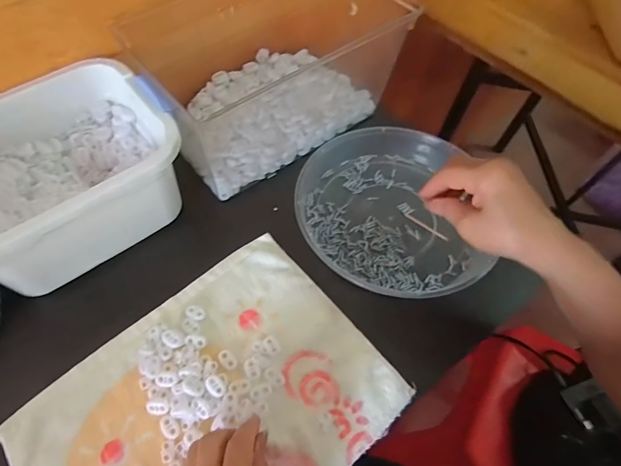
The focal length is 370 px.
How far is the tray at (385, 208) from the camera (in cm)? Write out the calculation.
Opposite edges: (318, 257), (497, 257)
True span ≈ 21.4 cm
Span in pixels = 497 - 318 = 179 px
Depth = focal length * true span / span in pixels = 370 * 21.4 / 179 = 44.2 cm
